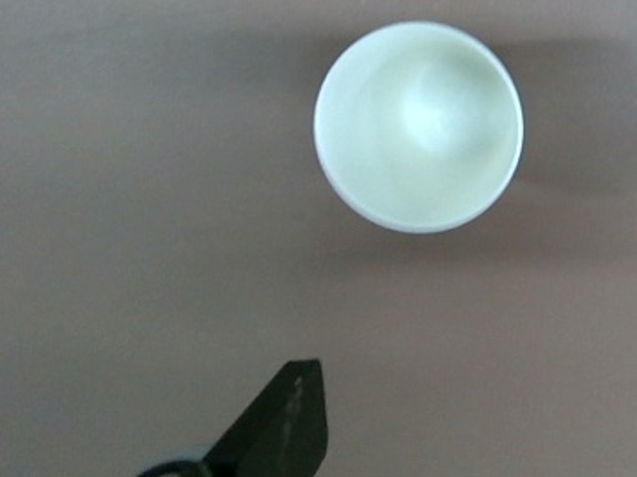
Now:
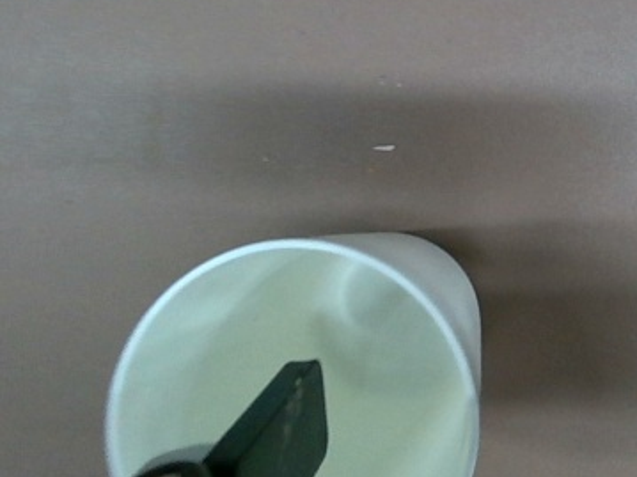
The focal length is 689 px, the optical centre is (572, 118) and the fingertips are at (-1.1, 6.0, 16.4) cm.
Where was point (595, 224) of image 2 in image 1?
[590, 38]
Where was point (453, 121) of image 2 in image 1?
out of view
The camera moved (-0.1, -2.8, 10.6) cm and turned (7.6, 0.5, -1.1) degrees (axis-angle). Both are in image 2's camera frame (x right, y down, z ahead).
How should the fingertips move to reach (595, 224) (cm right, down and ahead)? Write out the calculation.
Match in image 1: (590, 38)
Lens distortion: small
Corrected for the turn = (590, 38) rotated by (-7.6, -0.5, 1.1) degrees = (585, 130)
Disparity in y = 130 - 224 = -94 px
Pixels from centre = 130 - 118 = 12 px
Depth = (focal length · move down - pixels from centre · move ahead) / disparity = (689 · (-2.8) - 12 · 10.6) / (-94) = (-1929.2 - 127.2) / (-94) = -2056.4 / (-94) = 21.9 cm
Right of the camera = (x - centre x) · depth / focal length = (595 - 572) · 21.9 / 689 = 0.7 cm
Down from the camera = (y - centre y) · depth / focal length = (224 - 118) · 21.9 / 689 = 3.4 cm
From the fingertips = (right, down, depth) - fingertips = (0.7, 3.4, 21.9) - (-1.1, 6.0, 16.4) = (1.8, -2.6, 5.5) cm
Would the fingertips close on that exact spot? no
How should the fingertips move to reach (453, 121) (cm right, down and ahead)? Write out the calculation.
Match in image 1: out of view, so can't triangulate
Depth by eye ≈ 22.0 cm
Right of the camera = (x - centre x) · depth / focal length = (453 - 572) · 22.0 / 689 = -3.8 cm
Down from the camera = (y - centre y) · depth / focal length = (121 - 118) · 22.0 / 689 = 0.1 cm
From the fingertips = (right, down, depth) - fingertips = (-3.8, 0.1, 22.0) - (-1.1, 6.0, 16.4) = (-2.7, -5.9, 5.6) cm
Would the fingertips close on that exact spot? no
